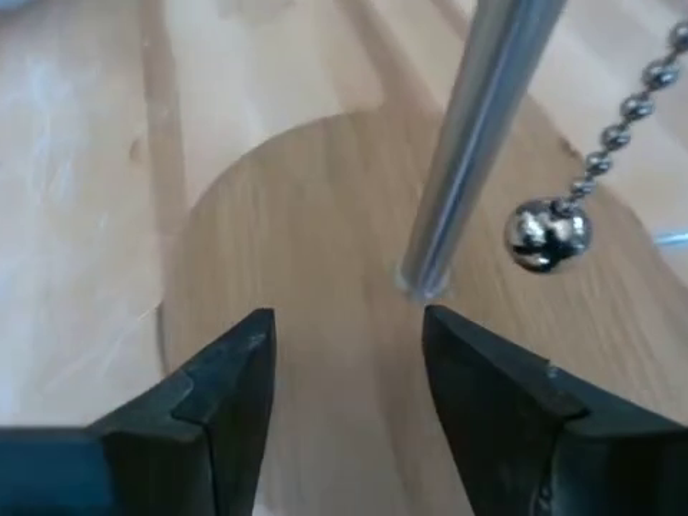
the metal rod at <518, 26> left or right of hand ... right
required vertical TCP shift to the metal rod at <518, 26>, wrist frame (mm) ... 64 up
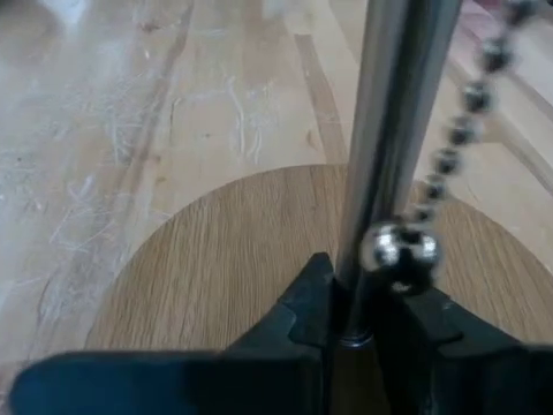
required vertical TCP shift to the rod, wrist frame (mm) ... 62 up
